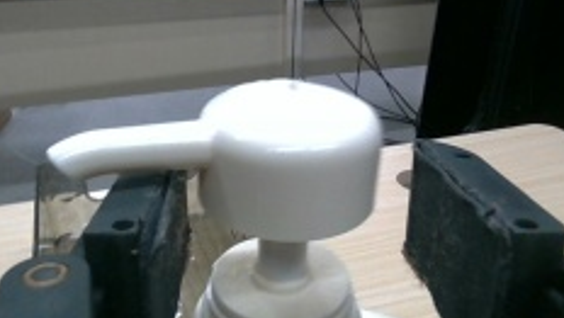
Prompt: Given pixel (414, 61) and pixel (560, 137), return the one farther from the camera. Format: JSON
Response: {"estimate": "pixel (414, 61)"}

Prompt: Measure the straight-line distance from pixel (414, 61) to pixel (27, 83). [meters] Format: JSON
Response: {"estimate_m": 1.3}

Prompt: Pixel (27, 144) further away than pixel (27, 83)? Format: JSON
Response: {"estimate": true}

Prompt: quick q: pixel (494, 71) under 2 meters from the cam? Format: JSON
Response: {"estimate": true}

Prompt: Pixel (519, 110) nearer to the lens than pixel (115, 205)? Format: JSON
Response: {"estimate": false}

